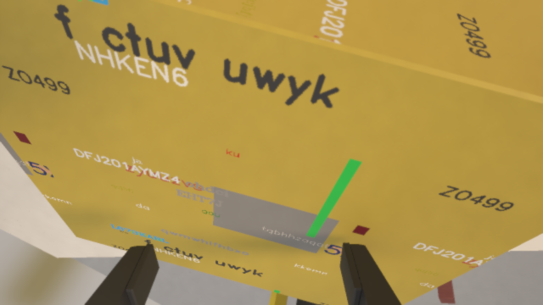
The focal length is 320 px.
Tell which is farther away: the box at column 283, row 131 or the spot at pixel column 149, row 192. The spot at pixel column 149, row 192 is the farther one.
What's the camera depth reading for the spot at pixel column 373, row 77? It's roughly 62mm from the lens.
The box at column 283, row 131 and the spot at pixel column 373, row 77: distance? Best guess: 26mm.
